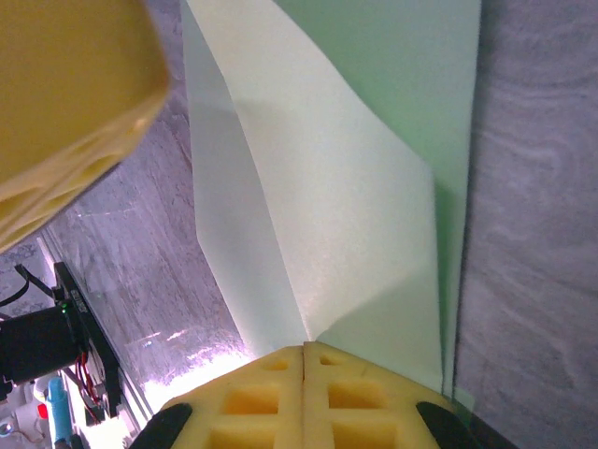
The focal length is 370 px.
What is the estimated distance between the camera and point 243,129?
0.338 feet

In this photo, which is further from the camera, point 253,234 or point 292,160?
point 253,234

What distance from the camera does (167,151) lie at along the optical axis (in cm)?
14.3

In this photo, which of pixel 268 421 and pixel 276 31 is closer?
pixel 268 421

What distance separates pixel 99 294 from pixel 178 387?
15.5 cm

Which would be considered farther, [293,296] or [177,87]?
[177,87]

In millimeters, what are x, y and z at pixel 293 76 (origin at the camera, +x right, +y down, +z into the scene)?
(-1, -34, 84)

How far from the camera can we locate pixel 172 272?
16.5 cm

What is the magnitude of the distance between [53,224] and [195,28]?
42.8cm

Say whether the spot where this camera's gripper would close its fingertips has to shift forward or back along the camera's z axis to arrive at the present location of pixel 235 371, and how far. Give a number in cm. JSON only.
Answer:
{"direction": "back", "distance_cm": 1.8}

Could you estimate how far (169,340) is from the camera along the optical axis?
186 millimetres

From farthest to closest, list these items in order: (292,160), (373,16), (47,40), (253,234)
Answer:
1. (253,234)
2. (292,160)
3. (373,16)
4. (47,40)

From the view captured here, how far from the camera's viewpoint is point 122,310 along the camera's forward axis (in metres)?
0.249

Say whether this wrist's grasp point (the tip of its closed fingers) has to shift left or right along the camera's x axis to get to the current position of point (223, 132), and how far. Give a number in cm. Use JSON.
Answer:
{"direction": "left", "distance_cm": 2.4}

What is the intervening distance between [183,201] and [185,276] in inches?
1.32

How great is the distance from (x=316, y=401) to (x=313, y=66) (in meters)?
0.067

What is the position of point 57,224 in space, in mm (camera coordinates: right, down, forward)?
(-276, -1, 412)

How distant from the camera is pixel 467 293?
0.062 m

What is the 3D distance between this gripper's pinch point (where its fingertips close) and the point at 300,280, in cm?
2.1

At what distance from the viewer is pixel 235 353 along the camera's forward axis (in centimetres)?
13.1

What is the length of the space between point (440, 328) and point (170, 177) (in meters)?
0.118

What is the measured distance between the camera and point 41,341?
1.098 feet

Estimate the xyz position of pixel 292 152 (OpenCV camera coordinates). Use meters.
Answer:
(-0.002, -0.017, 0.089)

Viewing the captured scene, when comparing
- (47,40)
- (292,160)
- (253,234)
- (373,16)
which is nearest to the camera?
(47,40)

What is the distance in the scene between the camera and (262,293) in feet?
0.366

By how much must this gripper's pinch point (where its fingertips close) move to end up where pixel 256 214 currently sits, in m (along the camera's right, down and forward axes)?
(-0.014, -0.038, 0.013)
